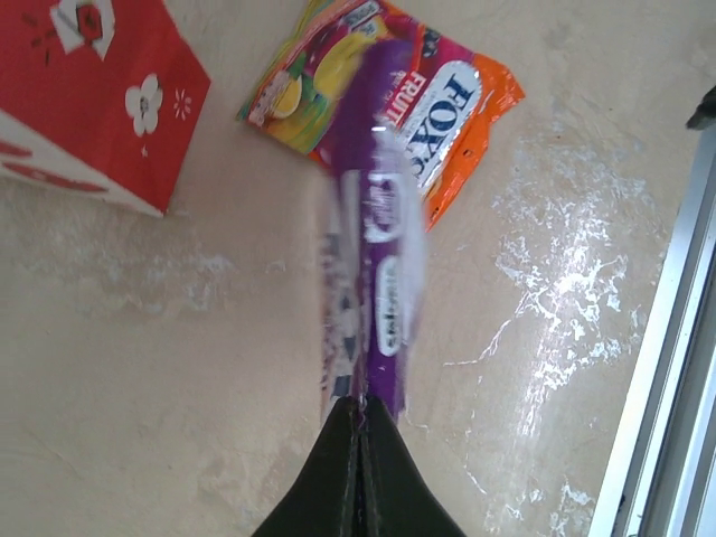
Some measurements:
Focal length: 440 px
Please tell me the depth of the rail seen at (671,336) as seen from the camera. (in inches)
Depth: 12 inches.
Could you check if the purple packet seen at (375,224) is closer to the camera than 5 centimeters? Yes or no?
No.
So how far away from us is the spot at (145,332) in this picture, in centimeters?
Somewhere near 30 centimeters.
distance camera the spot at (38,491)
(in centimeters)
Depth: 29 centimeters.
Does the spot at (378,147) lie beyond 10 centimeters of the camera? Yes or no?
No.
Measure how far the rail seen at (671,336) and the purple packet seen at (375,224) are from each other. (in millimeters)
roughly 315 millimeters
